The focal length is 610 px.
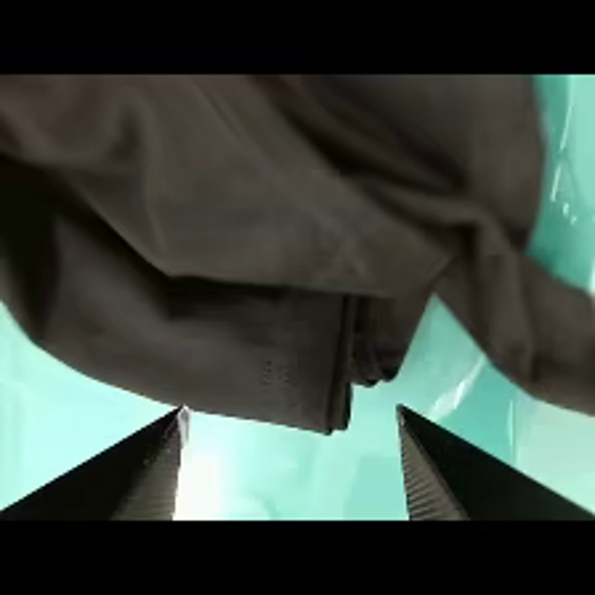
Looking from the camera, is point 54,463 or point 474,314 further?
point 54,463

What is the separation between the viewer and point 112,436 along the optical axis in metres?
0.276

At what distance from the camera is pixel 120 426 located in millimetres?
272

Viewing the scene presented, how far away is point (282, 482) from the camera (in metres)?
0.255

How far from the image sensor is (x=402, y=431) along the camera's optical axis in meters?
0.160

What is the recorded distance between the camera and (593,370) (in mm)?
192

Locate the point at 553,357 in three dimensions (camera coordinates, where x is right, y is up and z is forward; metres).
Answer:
(0.094, -0.008, 0.193)

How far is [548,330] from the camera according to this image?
0.192 m

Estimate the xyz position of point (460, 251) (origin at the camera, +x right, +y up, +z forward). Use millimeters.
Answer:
(64, 25, 193)

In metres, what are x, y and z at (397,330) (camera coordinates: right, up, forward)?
(0.048, 0.000, 0.209)

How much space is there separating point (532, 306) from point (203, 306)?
0.110m

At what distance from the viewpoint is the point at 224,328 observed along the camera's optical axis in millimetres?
218

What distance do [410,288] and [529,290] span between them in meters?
0.036

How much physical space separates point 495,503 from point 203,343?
13.2 cm

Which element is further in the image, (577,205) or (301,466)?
(301,466)

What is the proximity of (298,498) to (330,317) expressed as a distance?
88 millimetres

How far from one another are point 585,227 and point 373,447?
107 millimetres

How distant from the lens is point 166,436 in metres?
0.148

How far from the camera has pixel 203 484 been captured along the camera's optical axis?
269mm

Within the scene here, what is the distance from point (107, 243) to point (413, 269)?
0.111 m

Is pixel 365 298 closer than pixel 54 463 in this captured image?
Yes
